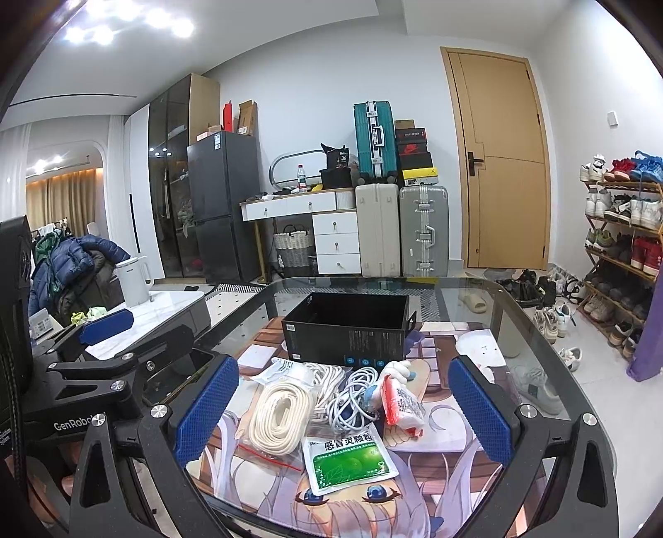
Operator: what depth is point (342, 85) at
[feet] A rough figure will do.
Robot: Seen from the camera, point (342, 85) lies at a depth of 6 feet.
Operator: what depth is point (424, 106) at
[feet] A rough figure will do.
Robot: Seen from the camera, point (424, 106) lies at a depth of 6 feet.
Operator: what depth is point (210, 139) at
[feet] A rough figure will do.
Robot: Seen from the camera, point (210, 139) lies at a depth of 6 feet.
